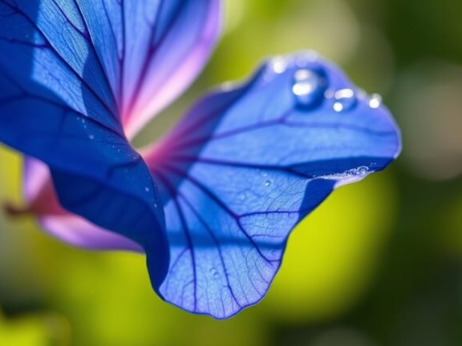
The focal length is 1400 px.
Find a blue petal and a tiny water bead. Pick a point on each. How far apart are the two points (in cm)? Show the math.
Blue petal: pixel (258, 175), depth ≈ 16.2 cm
Tiny water bead: pixel (309, 87), depth ≈ 17.7 cm
Difference across the image ≈ 1.3 cm
Depth difference = 17.7 - 16.2 = 1.5 cm
Straight-line distance = sqrt(difference across the image^2 + depth difference^2) = sqrt(1.3^2 + 1.5^2) = 2.0 cm
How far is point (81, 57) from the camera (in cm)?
15.3
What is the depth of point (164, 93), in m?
0.18
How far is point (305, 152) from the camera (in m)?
0.17
